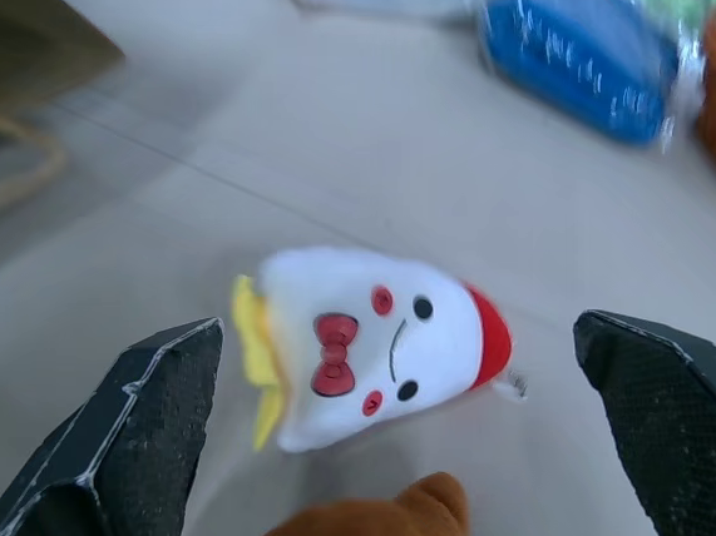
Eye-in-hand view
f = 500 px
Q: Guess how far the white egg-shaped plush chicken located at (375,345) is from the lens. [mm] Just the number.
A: 160
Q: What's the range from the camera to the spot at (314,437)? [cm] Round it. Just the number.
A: 16
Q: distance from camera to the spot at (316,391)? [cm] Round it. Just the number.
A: 15
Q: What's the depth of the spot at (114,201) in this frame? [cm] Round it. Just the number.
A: 21
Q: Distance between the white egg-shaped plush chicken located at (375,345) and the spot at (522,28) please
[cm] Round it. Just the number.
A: 29
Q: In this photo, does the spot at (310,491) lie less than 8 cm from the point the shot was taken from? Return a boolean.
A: False
